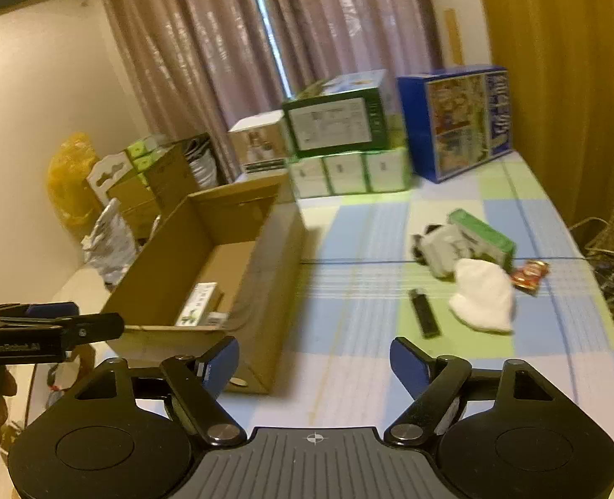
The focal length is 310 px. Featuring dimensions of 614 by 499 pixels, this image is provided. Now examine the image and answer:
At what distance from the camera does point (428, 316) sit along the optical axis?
37.0 cm

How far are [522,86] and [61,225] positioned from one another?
7.046 ft

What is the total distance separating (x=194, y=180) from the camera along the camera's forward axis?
161.3cm

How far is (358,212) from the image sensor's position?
2.030 ft

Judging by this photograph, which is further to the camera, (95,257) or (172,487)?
(95,257)

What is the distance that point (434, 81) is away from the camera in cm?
50.0

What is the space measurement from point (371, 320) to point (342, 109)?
0.40 m

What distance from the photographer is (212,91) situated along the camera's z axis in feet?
5.28

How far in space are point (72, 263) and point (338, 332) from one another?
1788mm

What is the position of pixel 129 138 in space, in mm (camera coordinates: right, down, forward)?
(-1255, -801, 1865)

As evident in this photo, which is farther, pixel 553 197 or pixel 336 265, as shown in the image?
pixel 553 197

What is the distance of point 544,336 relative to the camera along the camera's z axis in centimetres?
29.2

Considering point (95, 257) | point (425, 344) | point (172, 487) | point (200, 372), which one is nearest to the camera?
point (172, 487)

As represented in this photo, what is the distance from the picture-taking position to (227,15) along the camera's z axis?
1.31 m

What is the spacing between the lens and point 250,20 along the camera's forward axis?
1316 mm

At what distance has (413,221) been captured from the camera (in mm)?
545

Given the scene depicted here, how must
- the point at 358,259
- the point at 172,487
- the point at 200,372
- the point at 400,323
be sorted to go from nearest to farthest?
the point at 172,487 < the point at 200,372 < the point at 400,323 < the point at 358,259

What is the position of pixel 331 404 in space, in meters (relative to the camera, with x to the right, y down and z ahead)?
(0.027, 0.173, 0.317)

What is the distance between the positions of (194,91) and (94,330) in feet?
5.99

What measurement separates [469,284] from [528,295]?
0.329ft

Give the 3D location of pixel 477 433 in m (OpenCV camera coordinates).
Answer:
(0.035, 0.038, 0.049)

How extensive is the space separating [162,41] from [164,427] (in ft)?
6.98

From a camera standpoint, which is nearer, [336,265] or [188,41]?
[336,265]
